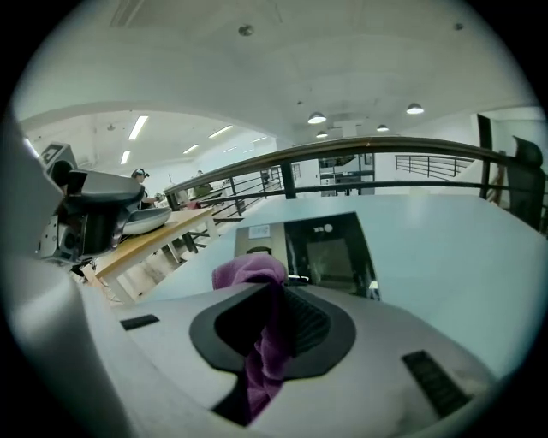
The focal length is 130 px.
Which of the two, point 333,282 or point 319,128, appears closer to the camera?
point 333,282

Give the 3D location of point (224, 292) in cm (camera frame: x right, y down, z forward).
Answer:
(-3.5, 5.3, 8.0)

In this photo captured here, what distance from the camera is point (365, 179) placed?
6.082 meters

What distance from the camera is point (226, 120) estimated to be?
2221mm

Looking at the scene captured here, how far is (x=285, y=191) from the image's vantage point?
2.504 feet

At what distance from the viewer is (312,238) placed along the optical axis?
0.138 m

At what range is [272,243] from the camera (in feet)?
0.470

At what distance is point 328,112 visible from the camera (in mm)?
3851

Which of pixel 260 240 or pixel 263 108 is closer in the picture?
pixel 260 240

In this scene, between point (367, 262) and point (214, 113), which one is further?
point (214, 113)

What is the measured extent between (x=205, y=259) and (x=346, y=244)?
12.19 inches

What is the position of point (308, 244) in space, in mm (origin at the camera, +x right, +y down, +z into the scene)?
(37, 31, 135)

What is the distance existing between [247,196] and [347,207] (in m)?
0.660

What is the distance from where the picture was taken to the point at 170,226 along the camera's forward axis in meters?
0.683

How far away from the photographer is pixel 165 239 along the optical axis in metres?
0.601

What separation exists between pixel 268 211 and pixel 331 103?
5.075m

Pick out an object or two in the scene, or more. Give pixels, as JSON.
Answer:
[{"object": "purple cloth", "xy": [249, 273]}]

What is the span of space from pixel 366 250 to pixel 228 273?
0.470 feet
